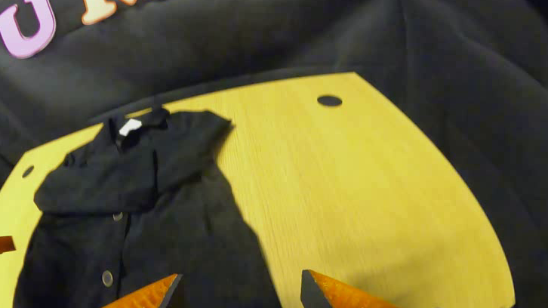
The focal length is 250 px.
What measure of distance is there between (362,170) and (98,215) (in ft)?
1.285

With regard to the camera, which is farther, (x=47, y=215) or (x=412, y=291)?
(x=47, y=215)

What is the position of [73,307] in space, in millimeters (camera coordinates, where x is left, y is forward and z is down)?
(232, 163, 198)

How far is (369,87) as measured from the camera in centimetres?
55.8

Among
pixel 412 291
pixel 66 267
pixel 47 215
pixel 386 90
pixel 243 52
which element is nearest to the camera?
pixel 412 291

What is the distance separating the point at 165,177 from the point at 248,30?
0.570 metres

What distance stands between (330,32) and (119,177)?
29.52 inches

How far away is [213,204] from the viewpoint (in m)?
0.296

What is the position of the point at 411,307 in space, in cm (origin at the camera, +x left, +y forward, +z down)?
(-14.6, 17.2, 15.8)

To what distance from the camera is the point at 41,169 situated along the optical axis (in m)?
0.447

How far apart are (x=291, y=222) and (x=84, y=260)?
283mm

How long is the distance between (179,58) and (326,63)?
46.6cm

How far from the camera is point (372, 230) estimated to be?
25.3 centimetres

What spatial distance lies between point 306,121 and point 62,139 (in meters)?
0.708

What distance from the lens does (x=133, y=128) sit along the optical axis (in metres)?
0.455

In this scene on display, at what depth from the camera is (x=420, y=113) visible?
2.746 ft

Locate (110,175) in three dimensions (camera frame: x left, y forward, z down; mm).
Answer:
(262, 339, 30)

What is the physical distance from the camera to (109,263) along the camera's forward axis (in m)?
0.224

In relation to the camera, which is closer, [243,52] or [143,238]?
[143,238]

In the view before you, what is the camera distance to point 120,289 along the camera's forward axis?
0.643 ft

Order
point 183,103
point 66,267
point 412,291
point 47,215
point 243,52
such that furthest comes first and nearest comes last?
point 243,52 → point 183,103 → point 47,215 → point 66,267 → point 412,291

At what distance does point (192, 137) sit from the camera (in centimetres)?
41.8

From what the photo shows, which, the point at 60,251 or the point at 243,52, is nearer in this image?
the point at 60,251
